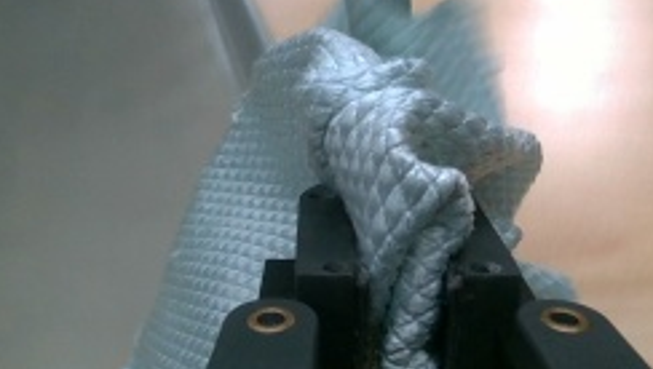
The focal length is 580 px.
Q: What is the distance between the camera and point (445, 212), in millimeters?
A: Roughly 84 mm from the viewpoint.
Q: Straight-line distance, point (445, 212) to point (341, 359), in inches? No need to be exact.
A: Looks like 1 in.
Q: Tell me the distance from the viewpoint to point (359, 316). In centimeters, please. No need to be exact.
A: I'd say 8 cm.
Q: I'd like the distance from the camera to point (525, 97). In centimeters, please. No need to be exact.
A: About 29 cm from the camera.
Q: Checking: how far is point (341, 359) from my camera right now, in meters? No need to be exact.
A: Roughly 0.08 m from the viewpoint.
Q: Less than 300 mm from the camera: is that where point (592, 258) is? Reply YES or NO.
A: YES.
